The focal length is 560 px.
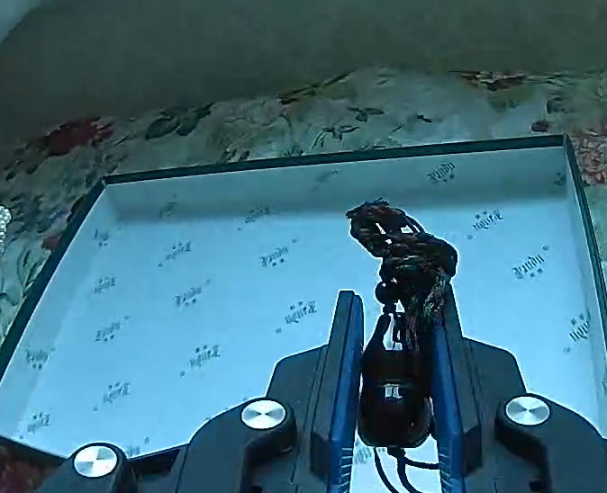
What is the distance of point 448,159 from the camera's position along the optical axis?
1.038 feet

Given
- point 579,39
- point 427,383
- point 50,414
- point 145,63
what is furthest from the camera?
point 145,63

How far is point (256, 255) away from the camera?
346 mm

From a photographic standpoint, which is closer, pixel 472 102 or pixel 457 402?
pixel 457 402

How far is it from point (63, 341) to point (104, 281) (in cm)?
5.3

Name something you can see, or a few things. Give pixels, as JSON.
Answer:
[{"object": "dark pendant necklace", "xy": [403, 261]}]

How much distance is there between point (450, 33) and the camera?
19.02 inches

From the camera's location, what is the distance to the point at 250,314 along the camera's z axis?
0.314 m

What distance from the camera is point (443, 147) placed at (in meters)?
0.313

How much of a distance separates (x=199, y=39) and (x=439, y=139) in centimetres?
30.5

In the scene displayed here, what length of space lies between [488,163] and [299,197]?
12.4 cm

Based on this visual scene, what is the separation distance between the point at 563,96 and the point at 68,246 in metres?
0.389

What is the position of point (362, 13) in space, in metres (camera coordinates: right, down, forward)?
(0.052, -0.220, 0.488)

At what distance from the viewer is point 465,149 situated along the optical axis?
0.309 meters

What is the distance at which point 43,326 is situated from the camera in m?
0.337

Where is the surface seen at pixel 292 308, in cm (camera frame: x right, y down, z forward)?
(-0.7, 3.4, 30.9)

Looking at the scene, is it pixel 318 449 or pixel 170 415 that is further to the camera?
pixel 170 415

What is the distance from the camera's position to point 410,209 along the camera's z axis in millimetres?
332
